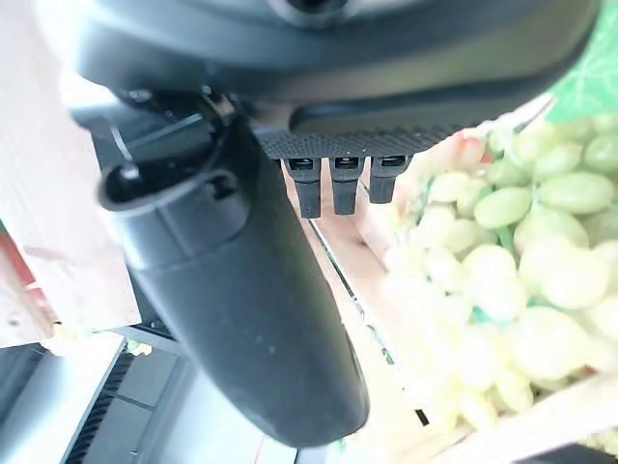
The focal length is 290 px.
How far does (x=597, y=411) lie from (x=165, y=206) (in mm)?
211

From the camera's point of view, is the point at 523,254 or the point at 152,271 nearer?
the point at 152,271

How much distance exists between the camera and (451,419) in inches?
8.73

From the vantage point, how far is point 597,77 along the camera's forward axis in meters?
0.15

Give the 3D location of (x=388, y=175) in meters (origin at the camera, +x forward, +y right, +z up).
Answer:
(0.140, 0.039, 0.031)

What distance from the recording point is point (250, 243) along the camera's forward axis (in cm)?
6.4

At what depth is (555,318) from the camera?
0.500 ft

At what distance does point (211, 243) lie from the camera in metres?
0.06

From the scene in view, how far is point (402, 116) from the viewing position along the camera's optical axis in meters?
0.06

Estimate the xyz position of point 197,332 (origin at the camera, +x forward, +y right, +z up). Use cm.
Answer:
(7.0, -2.6, -2.2)

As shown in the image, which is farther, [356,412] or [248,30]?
[356,412]

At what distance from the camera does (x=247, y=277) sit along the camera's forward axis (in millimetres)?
66

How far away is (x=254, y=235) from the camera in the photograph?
0.06 m

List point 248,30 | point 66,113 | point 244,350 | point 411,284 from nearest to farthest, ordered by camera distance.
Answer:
point 248,30, point 244,350, point 66,113, point 411,284

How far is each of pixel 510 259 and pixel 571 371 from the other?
69 millimetres

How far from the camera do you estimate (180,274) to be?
6.2cm

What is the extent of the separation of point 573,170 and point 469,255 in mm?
66

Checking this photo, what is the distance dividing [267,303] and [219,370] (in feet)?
0.08

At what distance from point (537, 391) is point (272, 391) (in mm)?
181

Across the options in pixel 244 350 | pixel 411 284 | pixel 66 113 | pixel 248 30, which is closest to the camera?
pixel 248 30

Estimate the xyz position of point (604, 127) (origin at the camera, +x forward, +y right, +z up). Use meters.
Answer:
(0.142, 0.149, 0.056)

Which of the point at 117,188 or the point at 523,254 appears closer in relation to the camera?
the point at 117,188

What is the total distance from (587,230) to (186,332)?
7.06 inches
